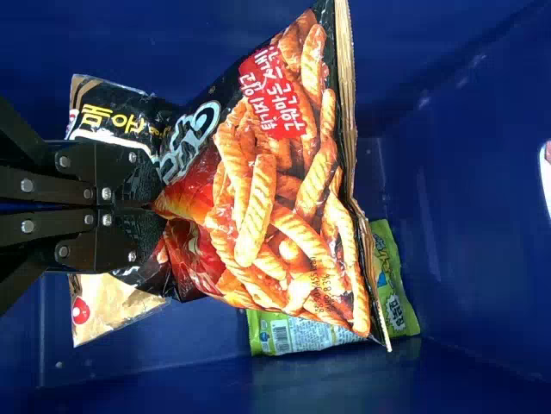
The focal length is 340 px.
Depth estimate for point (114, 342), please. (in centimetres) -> 26.8 centimetres
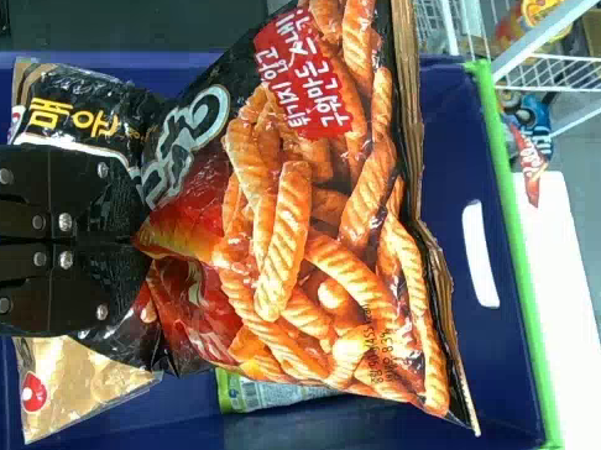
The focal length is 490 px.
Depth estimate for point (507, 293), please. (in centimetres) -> 13.2 centimetres
